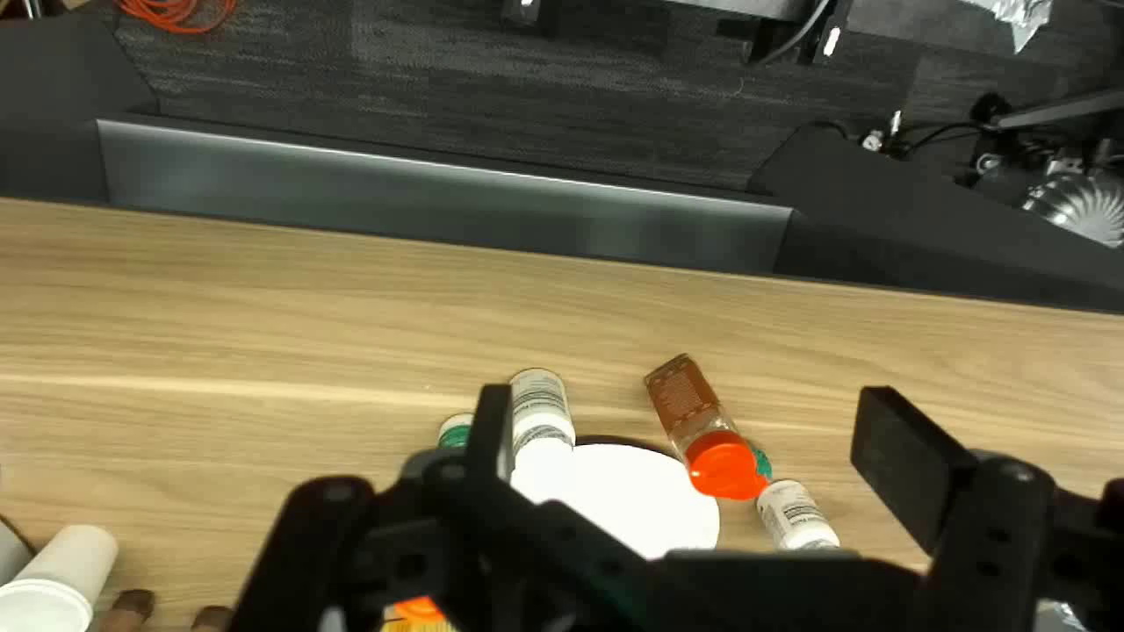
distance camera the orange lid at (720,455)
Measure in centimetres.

Roughly 40.5 centimetres.

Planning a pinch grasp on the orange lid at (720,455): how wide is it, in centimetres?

Roughly 4.3 centimetres.

